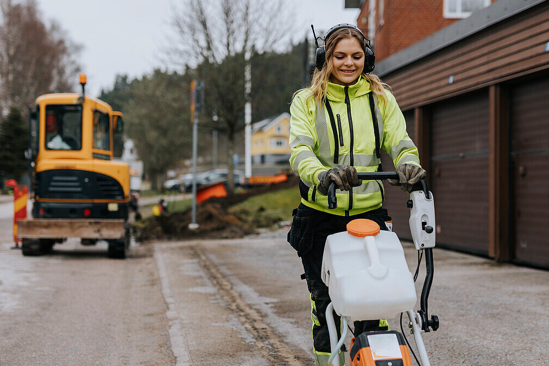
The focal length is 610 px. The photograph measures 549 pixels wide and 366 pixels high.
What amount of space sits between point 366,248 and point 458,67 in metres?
9.30

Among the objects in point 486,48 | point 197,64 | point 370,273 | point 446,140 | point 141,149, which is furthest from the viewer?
point 141,149

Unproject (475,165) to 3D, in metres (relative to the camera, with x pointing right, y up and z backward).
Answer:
(3.51, 0.30, -10.62)

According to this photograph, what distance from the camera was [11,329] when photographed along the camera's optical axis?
5.64 m

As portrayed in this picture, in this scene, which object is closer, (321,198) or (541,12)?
(321,198)

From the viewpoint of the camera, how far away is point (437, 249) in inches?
468

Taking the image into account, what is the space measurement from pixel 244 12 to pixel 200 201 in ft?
37.5

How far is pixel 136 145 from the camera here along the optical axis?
169 ft

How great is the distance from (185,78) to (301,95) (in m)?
26.8

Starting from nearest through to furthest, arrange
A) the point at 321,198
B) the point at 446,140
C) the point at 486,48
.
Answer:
the point at 321,198 → the point at 486,48 → the point at 446,140

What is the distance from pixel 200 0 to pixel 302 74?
5.73m

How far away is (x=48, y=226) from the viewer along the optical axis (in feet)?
35.3

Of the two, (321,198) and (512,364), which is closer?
(321,198)

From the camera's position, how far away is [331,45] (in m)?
3.05

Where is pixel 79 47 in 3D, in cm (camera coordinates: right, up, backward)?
(-1471, 1023, -4630)

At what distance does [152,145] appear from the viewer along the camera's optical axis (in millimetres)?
50257

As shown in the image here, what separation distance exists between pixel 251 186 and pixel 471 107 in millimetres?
29016

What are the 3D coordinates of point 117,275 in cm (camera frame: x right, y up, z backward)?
(-236, -139, -919)

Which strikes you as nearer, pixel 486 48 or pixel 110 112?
pixel 486 48

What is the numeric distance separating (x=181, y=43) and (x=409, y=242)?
58.7 feet

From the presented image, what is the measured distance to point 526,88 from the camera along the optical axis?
362 inches

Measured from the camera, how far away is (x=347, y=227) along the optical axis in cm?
252

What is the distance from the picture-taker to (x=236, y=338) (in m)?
5.21
